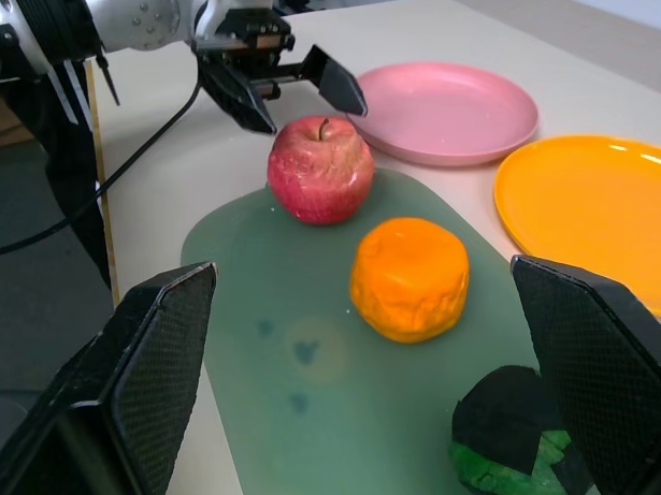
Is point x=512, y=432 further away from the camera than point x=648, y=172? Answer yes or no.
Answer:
no
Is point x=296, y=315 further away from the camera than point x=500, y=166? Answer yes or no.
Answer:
no
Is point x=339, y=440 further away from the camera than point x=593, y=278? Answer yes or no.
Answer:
yes
